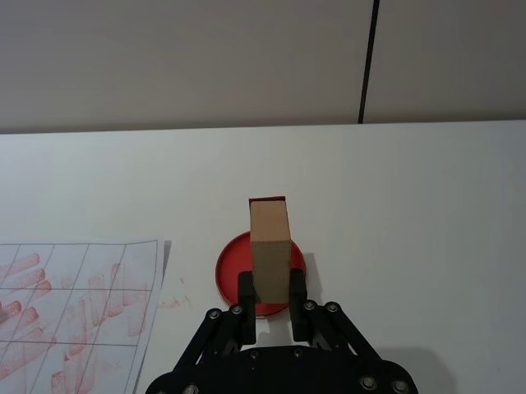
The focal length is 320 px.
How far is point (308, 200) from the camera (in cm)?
29.1
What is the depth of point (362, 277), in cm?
24.9
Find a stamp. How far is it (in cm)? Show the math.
Position in the image: (269, 250)
Edge pixels: (251, 252), (291, 250)
Span in pixels = sqrt((291 - 251)^2 + (252 - 250)^2) = 40 px
Real span: about 1.9 cm
Depth = focal length * real span / span in pixels = 320 * 1.9 / 40 = 15.2 cm
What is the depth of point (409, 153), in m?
0.304
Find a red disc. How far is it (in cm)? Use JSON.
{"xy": [230, 271], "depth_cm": 23.9}
